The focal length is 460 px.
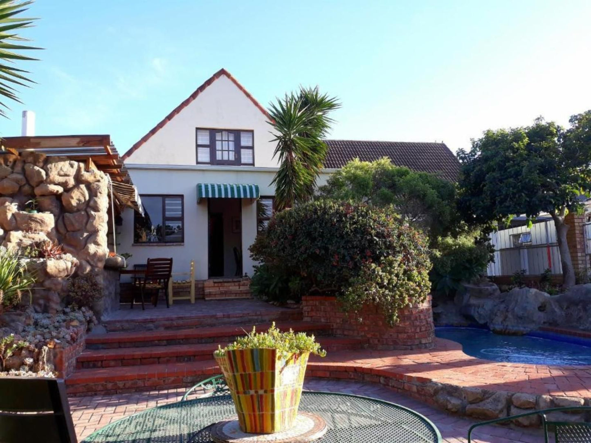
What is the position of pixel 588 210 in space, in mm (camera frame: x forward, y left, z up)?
(16266, -10446, 401)

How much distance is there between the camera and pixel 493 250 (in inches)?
601

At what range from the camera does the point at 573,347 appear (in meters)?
9.81

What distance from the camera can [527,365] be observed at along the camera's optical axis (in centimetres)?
639

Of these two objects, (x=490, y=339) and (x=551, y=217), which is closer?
(x=490, y=339)

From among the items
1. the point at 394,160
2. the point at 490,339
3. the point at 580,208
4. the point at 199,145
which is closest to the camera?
the point at 490,339

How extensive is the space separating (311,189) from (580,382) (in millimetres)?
8838

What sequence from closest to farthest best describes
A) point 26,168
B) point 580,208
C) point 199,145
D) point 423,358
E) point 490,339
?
point 423,358 → point 26,168 → point 490,339 → point 580,208 → point 199,145

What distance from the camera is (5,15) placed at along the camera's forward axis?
637 centimetres

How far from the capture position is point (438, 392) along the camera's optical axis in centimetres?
548

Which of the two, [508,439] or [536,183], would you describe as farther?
[536,183]

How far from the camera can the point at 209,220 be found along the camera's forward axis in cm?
1797

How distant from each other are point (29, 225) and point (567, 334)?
11.7m

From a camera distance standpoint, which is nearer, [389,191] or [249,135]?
[389,191]

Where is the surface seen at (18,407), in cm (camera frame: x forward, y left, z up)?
(198, 120, -81)

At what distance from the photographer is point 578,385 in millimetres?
5176

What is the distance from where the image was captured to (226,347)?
2838 millimetres

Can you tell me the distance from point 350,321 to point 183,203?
28.4 feet

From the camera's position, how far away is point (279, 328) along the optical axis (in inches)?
345

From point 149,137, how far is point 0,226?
24.5 ft

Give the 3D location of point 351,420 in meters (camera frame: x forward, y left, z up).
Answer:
(2.90, -0.36, -1.27)

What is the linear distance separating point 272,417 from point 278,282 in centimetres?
778

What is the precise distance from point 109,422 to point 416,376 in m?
3.79
